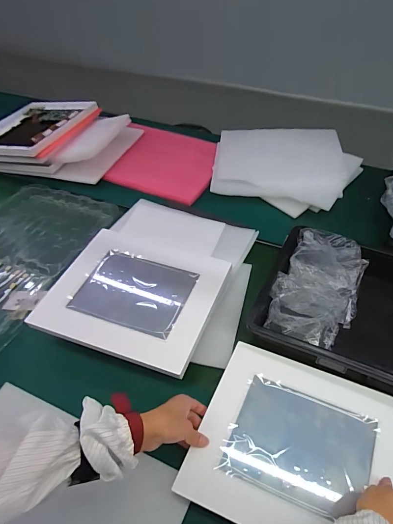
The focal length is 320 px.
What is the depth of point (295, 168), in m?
0.871
